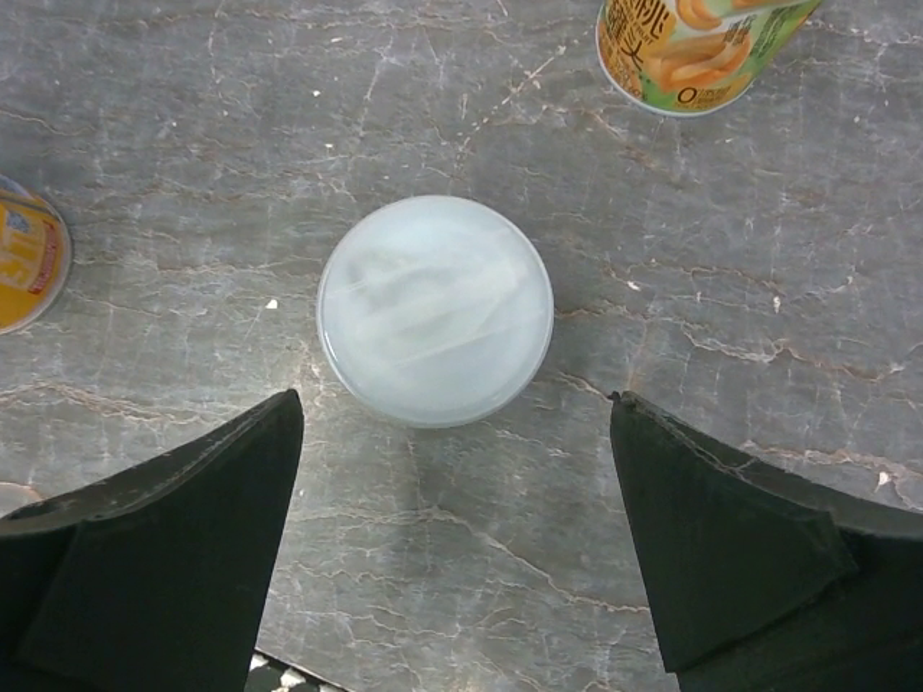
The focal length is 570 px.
Tapping the yellow can seen at <26, 257> on its left edge sends it which way, toward the centre or away from the centre of the image?
a. away from the centre
b. toward the centre

b. toward the centre

For a person standing where the camera is and facing the same way, which hand, right or left, is nearer to the yellow can seen at <26, 257>?
a. left
b. right

a. left

If this photo were flipped horizontally, would the orange-labelled can seen at <690, 51> appear on the right or left side of the gripper?
a. left
b. right

a. left

If the orange-labelled can seen at <690, 51> were moved farther out on its current side of the gripper, which way would it go in the image, left or right?
a. right
b. left

a. right

Scanning the photo from top to bottom, do you reach the pale-lidded can seen at <434, 309> after the orange-labelled can seen at <690, 51>?
a. yes
b. no

a. yes

